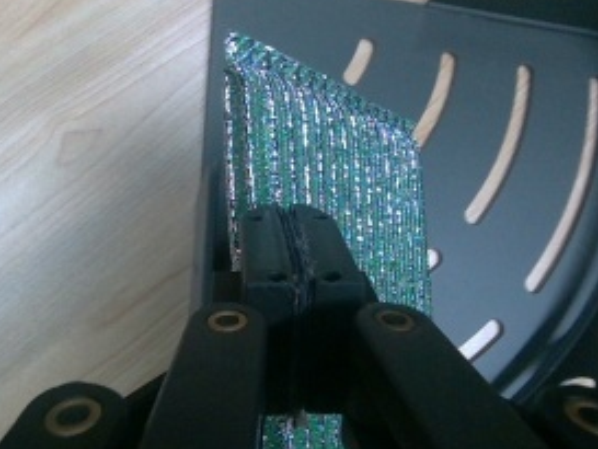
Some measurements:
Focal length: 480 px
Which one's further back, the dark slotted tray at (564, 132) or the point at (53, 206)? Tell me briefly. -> The dark slotted tray at (564, 132) is farther.
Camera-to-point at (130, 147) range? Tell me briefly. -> The depth is 178 millimetres.
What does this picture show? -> A black gripper is over a glittery green striped pad that lies on a dark slotted tray, with a pale wood-grain surface to the left.
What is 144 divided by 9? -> 144 divided by 9 is 16.
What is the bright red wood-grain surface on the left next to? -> It's pale beige, not red, and it's next to the dark tray.
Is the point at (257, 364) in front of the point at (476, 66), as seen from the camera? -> Yes
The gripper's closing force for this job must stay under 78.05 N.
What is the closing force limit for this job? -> The closing force limit is 78.05 N.
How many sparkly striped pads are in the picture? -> There is one sparkly striped pad.
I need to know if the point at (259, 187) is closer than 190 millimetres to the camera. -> Yes
